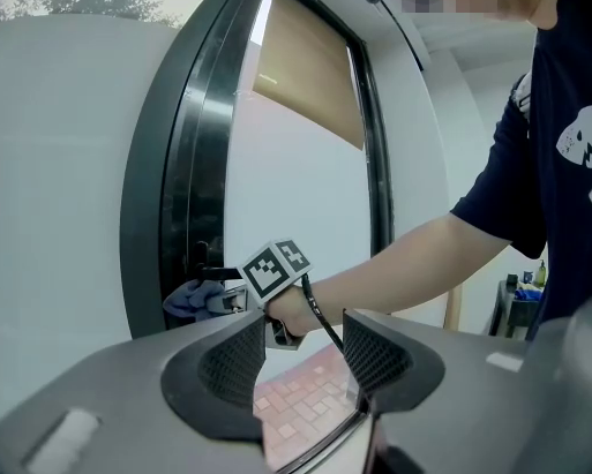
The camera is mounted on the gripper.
Depth to the cloth at pixel (193, 298), please. Answer in millimetres.
Answer:
277 mm
What's the camera's distance to the spot at (159, 163)? Answer in millimetres.
Answer:
234 mm
For this image, is the camera closer to the spot at (304, 293) or not, when compared with the spot at (448, 209)? Return a boolean.
Answer:
true
hey which is further back, the spot at (264, 151) or the spot at (181, 224)
Answer:
the spot at (264, 151)
What's the camera's distance to the spot at (254, 158)? Answer in millimetres.
Answer:
409 mm
I'd like the distance from the camera to the spot at (240, 179). Answer in millimetres.
Answer:
390 mm
